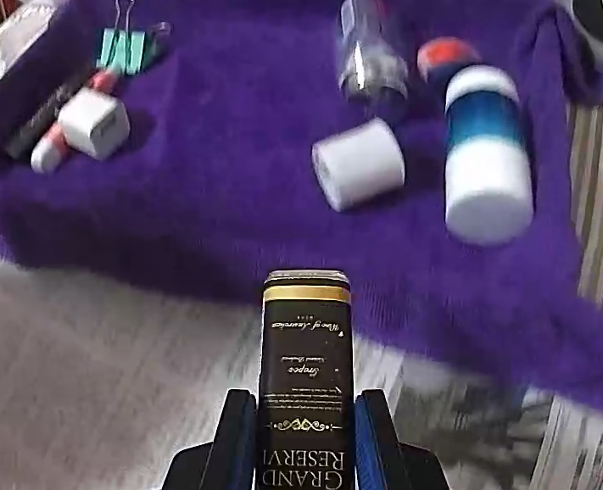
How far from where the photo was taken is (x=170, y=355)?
20.3 centimetres

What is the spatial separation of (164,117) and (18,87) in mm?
115

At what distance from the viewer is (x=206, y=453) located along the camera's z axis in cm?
9.1

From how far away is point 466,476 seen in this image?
0.523 ft

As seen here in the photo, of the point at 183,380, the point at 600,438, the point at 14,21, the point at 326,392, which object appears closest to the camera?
the point at 326,392

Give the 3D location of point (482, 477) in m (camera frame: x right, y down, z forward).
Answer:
(0.062, 0.079, 0.158)

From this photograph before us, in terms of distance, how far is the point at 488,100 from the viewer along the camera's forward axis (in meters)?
0.205

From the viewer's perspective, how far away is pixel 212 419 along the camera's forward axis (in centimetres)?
18.5

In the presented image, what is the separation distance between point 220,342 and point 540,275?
0.403ft

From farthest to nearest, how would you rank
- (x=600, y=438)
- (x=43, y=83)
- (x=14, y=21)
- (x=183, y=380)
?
(x=14, y=21) → (x=43, y=83) → (x=183, y=380) → (x=600, y=438)

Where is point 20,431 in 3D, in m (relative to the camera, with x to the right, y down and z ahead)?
(-0.122, 0.079, 0.191)

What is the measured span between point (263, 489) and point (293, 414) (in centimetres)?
1.8

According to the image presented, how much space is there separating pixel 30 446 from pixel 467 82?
0.246m

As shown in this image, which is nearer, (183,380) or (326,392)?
(326,392)

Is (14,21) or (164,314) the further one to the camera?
(14,21)

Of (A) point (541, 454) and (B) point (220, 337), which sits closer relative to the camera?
(A) point (541, 454)

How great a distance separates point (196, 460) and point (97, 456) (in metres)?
0.119

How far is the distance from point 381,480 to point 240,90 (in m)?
0.242

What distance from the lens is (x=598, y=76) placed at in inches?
9.77

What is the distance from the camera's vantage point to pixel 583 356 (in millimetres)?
152

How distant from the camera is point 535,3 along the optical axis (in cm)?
24.4

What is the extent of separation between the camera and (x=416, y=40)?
282 millimetres

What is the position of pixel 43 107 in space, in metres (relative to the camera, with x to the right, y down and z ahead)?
(-0.162, -0.089, 0.293)
